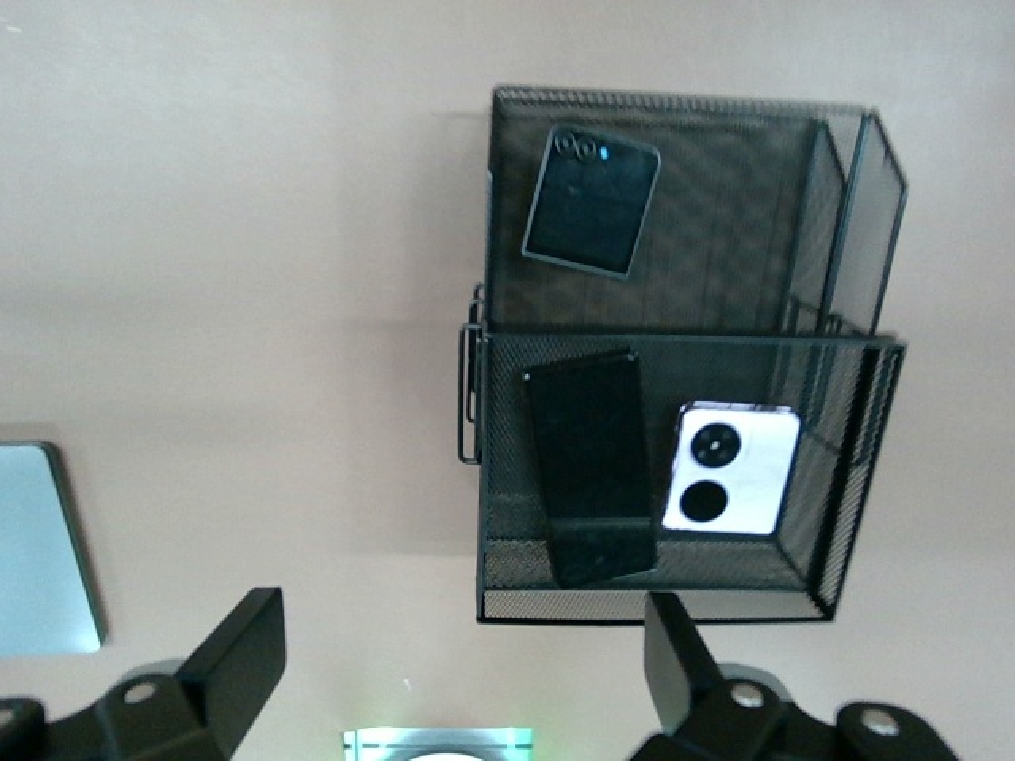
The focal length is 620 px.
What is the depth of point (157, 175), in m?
0.447
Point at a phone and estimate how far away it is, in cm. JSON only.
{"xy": [735, 455], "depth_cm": 38.3}
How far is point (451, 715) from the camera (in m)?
0.628
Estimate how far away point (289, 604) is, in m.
0.576
